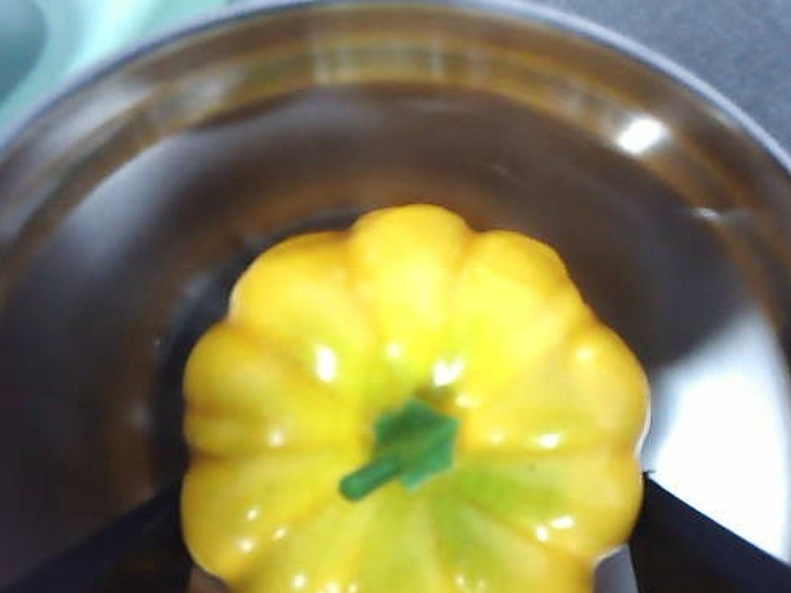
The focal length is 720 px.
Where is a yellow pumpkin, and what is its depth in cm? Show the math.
Location: (399, 428)
Edge pixels: (188, 364), (627, 533)
Apparent size = √((627 - 188)² + (533 - 364)²) = 470 px
Real size ≈ 6.4 cm
Distance from the camera = focal length · real size / apparent size = 720 · 6.4 / 470 = 9.8 cm
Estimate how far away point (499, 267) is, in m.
0.099
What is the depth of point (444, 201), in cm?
12.8
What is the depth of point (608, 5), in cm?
23.6
